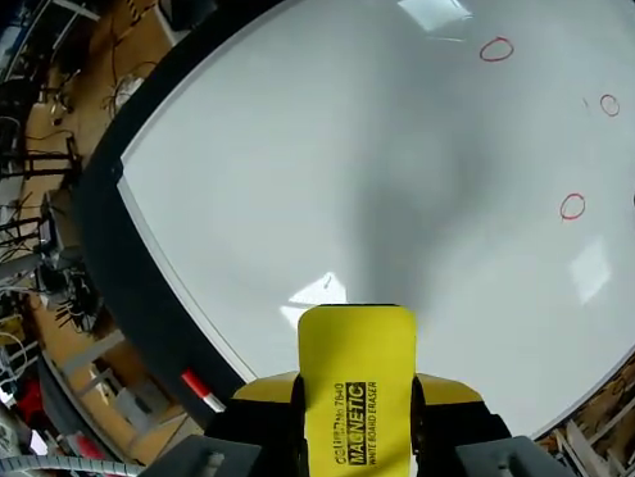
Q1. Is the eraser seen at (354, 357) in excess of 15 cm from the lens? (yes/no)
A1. No

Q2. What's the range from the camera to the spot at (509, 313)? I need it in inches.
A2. Depth: 7.3 in.

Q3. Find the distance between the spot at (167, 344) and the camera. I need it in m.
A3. Maybe 0.267 m.

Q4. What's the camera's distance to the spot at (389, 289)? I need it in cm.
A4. Approximately 20.5 cm.

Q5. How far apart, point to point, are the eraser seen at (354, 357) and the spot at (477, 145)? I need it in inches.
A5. Roughly 7.2 in.

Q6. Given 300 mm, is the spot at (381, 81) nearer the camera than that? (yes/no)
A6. Yes

